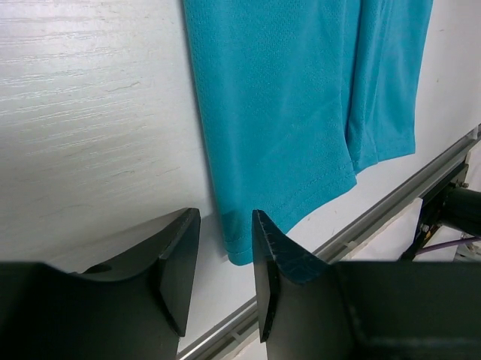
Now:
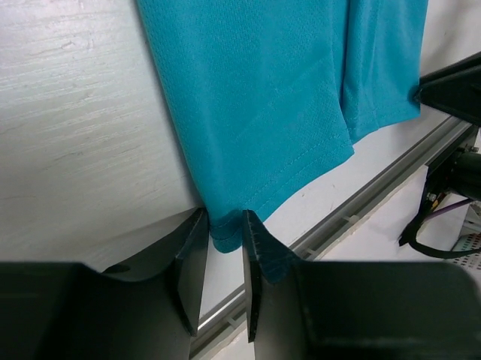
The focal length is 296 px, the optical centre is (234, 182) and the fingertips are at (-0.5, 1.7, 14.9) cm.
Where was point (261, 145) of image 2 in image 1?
[277, 172]
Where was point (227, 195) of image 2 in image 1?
[245, 214]
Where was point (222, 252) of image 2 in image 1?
[236, 264]
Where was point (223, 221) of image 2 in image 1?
[238, 235]
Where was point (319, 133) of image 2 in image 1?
[326, 164]
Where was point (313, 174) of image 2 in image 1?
[321, 200]
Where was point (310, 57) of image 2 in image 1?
[322, 98]
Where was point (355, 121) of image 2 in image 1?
[358, 155]
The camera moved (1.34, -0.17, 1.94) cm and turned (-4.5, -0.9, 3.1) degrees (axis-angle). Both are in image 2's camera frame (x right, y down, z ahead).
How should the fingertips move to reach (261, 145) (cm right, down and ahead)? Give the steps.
In image 1: (277, 172)
Lens distortion: small
Without the rotation = (277, 172) rotated by (4.5, 0.9, -3.1) degrees = (281, 146)
Disparity in x = 281 − 261 = 20 px
Pixels from centre = 281 − 234 = 47 px
Depth = (focal length × move right − pixels from centre × move ahead) / disparity = (296 × 1.34 − 47 × 1.94) / 20 = (396.64 − 91.18) / 20 = 305.46 / 20 = 15.3 cm
Right of the camera = (x − centre x) × depth / focal length = (261 − 234) × 15.3 / 296 = 1.4 cm
Down from the camera = (y − centre y) × depth / focal length = (145 − 182) × 15.3 / 296 = -1.9 cm
Offset = (right, down, depth) − fingertips = (1.4, -1.9, 15.3) − (-0.5, 1.7, 14.9) = (1.9, -3.6, 0.4) cm
Between the fingers? no
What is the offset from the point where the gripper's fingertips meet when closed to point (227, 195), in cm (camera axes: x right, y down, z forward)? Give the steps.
In image 1: (245, 214)
Lens distortion: small
Without the rotation = (245, 214) rotated by (4.5, 0.9, -3.1) degrees = (251, 190)
Disparity in x = 251 − 227 = 24 px
Pixels from centre = 251 − 234 = 17 px
Depth = (focal length × move right − pixels from centre × move ahead) / disparity = (296 × 1.34 − 17 × 1.94) / 24 = (396.64 − 32.98) / 24 = 363.66 / 24 = 15.2 cm
Right of the camera = (x − centre x) × depth / focal length = (227 − 234) × 15.2 / 296 = -0.4 cm
Down from the camera = (y − centre y) × depth / focal length = (195 − 182) × 15.2 / 296 = 0.7 cm
Offset = (right, down, depth) − fingertips = (-0.4, 0.7, 15.2) − (-0.5, 1.7, 14.9) = (0.1, -1.0, 0.3) cm
Between the fingers? maybe
